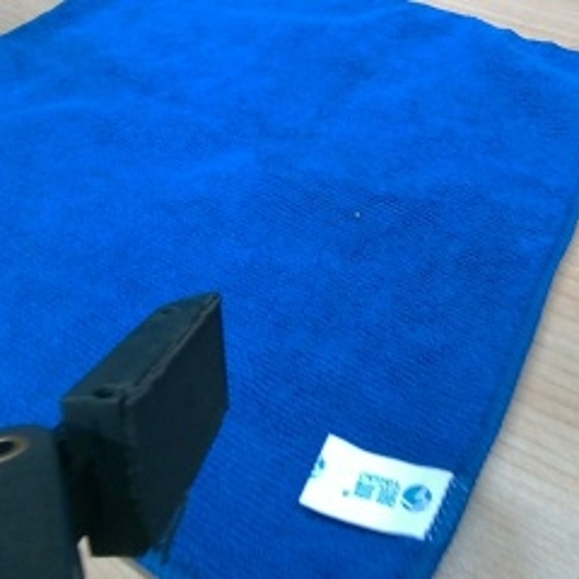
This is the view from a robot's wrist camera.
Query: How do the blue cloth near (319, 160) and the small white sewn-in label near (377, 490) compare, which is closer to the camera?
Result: small white sewn-in label
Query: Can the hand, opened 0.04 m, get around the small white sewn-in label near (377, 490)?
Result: yes
